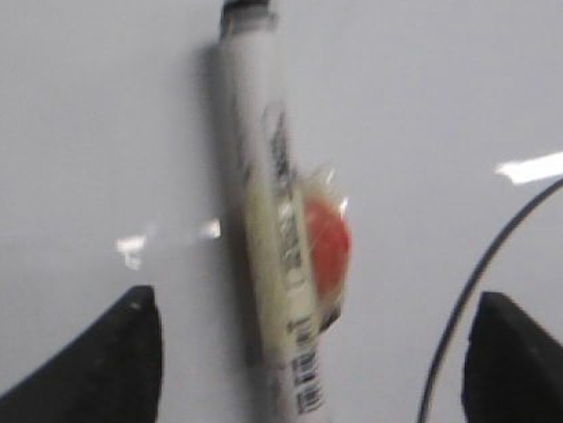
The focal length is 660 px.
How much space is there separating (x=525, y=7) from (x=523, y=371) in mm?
144

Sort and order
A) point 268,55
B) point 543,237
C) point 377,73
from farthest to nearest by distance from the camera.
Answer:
point 543,237 → point 377,73 → point 268,55

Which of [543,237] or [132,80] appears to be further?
[543,237]

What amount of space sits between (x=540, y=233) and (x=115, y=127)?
13.6cm

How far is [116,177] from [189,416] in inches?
2.60

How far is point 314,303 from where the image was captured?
0.169 meters

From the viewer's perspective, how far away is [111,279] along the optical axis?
0.558 feet

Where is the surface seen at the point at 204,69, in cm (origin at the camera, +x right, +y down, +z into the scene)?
(-2.0, -3.6, 16.9)

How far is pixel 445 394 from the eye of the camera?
8.14 inches

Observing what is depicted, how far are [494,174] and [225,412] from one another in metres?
0.105

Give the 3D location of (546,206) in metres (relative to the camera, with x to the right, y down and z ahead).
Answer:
(0.086, -0.001, 0.212)

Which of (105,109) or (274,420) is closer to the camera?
(105,109)

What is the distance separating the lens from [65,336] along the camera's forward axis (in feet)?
0.555

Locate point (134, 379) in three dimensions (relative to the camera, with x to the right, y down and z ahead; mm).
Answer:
(-21, 24, 100)

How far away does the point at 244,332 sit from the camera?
0.184 metres

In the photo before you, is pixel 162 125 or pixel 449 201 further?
pixel 449 201

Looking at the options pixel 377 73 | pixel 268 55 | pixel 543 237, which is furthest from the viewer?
pixel 543 237

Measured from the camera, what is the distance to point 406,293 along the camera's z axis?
0.651ft

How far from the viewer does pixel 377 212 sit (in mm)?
192

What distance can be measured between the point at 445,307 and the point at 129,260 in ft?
0.312

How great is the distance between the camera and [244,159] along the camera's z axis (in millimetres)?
160

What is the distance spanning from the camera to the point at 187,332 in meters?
0.179

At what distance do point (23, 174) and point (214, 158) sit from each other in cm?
4.5
